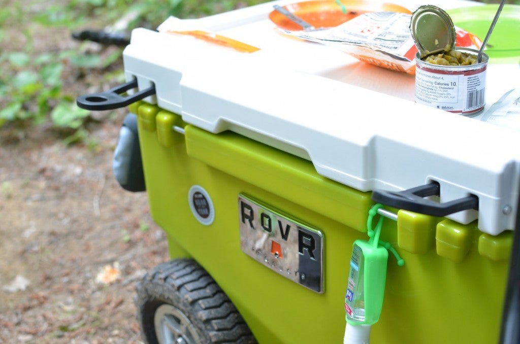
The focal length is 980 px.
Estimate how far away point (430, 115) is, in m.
0.88
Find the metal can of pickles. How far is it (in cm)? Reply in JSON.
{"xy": [448, 76], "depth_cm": 89.1}
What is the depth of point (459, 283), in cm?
85.9
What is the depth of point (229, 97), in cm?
100.2
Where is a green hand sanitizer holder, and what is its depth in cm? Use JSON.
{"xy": [367, 275], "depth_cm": 88.9}
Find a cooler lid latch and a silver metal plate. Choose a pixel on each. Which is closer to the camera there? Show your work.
Cooler lid latch: pixel (424, 203), depth: about 78.0 cm
Silver metal plate: pixel (282, 243), depth: about 101.7 cm
Depths: 78.0 < 101.7
Answer: cooler lid latch
